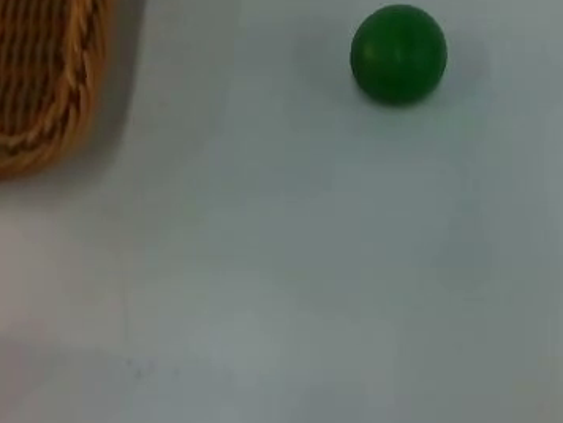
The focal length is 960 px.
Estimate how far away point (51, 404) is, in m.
0.404
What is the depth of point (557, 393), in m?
0.401
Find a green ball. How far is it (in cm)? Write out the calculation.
Position in the image: (397, 53)
Endpoints: (399, 5), (399, 103)
Apparent span = 103 - 5 = 98 px
Physical span: about 4.3 cm
Depth = focal length * physical span / apparent span = 960 * 4.3 / 98 = 42.1 cm
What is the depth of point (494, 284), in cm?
42.1
